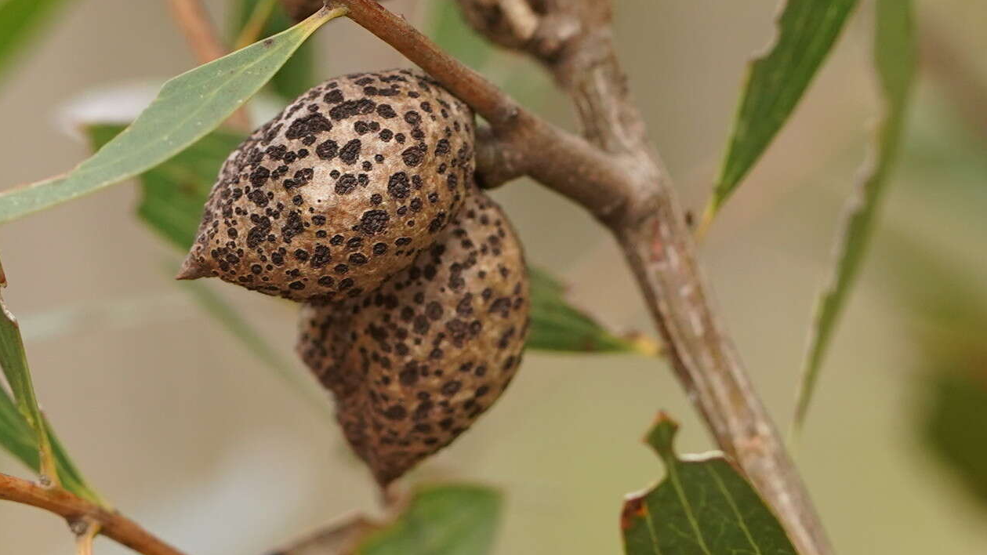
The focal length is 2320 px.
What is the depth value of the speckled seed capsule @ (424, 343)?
~20.6 cm.

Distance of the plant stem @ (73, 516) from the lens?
~21.6 cm.

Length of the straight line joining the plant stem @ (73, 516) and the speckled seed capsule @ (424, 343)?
~3.8 cm.

